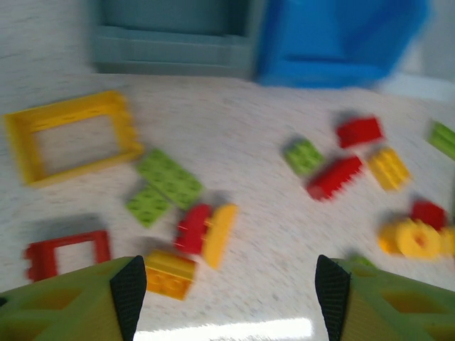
<question>Scanning the image column by column from right to left, which do you reach first, the yellow lego brick located at <387, 168> or the green brick located at <160, 170>?</question>
<answer>the yellow lego brick</answer>
<question>If the camera had to face the yellow lego brick located at <387, 168> squarely, which way would it rotate, left or right?</question>
<answer>right</answer>
